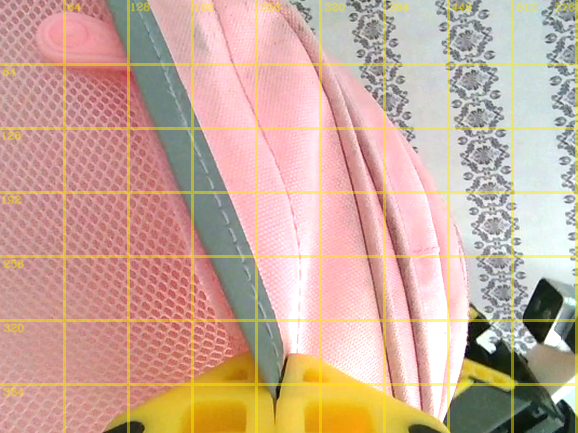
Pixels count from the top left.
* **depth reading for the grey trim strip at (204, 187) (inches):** 3.3
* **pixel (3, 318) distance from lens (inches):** 3.9
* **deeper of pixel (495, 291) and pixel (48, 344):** pixel (495, 291)
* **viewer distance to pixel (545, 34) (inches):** 24.4
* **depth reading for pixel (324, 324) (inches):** 5.2
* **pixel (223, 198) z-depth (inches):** 3.3
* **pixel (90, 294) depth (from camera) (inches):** 4.0
